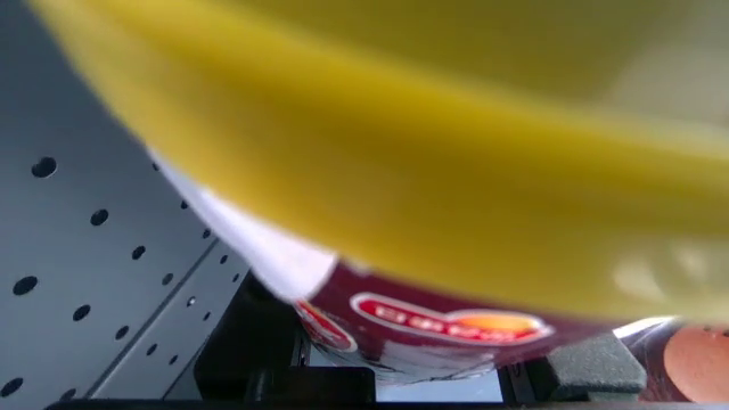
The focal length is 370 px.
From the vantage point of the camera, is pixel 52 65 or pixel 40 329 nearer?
pixel 52 65

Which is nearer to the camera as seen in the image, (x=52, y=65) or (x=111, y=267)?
(x=52, y=65)

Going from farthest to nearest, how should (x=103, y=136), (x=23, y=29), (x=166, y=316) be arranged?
(x=166, y=316) → (x=103, y=136) → (x=23, y=29)

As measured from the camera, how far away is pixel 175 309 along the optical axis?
6.80 inches

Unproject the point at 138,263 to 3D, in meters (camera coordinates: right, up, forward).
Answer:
(-0.088, -0.021, 0.143)

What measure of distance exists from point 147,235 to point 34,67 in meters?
0.070

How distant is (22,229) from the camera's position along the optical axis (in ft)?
0.326

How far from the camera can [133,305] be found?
14.9 cm

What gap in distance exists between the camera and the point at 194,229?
0.166 m

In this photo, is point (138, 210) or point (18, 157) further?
point (138, 210)

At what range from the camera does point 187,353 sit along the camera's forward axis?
0.196m

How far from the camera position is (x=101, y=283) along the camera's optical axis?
0.131 m

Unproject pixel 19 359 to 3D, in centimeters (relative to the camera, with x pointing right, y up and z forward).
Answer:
(-10.7, -4.6, 11.4)

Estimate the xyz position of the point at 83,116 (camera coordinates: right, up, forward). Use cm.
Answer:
(-7.8, 2.6, 10.2)

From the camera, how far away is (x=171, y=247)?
0.512ft

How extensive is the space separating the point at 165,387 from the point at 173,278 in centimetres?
6.6

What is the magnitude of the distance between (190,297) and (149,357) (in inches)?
1.19

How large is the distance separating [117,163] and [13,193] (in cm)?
2.9

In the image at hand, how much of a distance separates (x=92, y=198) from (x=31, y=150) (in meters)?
0.024

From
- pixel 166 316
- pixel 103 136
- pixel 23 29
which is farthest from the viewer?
pixel 166 316

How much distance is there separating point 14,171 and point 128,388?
11.6 centimetres

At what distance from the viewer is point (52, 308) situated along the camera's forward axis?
11.7 cm

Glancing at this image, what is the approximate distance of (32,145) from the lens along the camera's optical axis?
9.3cm
